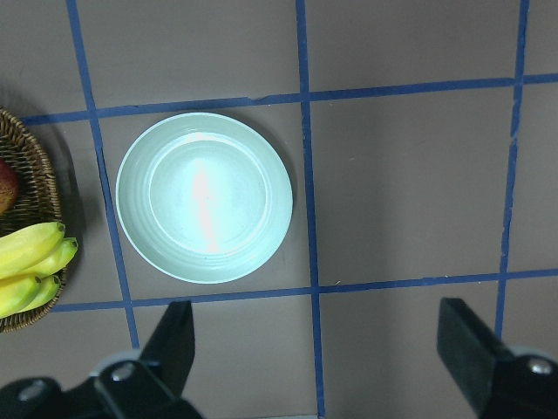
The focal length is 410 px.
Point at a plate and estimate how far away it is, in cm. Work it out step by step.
Pixel: (204, 192)
Edges: (116, 198), (291, 198)
Size in pixels = 291 - 116 = 175 px
Physical size ≈ 19.6 cm
Depth = focal length · physical size / size in pixels = 410 · 19.6 / 175 = 45.9 cm
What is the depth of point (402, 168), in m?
0.477
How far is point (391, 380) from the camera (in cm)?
55.7
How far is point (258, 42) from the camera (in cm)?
43.8
